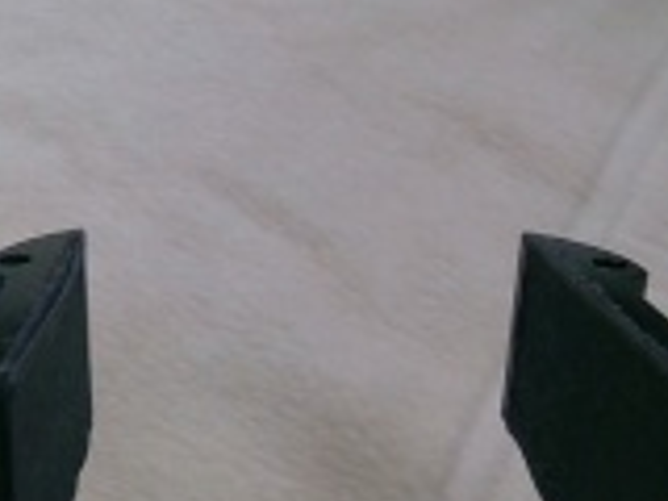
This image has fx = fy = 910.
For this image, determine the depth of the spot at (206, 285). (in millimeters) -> 198 mm
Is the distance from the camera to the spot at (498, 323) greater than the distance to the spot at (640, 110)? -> nope
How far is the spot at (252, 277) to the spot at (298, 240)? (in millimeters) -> 16 mm
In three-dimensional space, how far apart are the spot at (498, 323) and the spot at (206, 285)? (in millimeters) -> 64 mm
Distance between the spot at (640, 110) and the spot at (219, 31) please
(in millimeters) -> 119 mm
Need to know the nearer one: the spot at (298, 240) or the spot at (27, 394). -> the spot at (27, 394)
